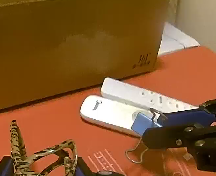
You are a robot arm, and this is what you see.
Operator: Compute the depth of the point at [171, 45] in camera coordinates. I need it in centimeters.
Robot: 49.9 centimeters.
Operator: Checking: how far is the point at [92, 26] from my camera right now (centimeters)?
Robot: 27.6 centimeters.
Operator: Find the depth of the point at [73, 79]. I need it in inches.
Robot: 12.1 inches.
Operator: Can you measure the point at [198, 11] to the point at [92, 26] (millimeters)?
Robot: 895 millimeters.
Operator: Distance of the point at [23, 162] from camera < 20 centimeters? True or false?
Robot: True.
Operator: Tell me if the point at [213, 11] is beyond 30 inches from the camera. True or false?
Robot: True.
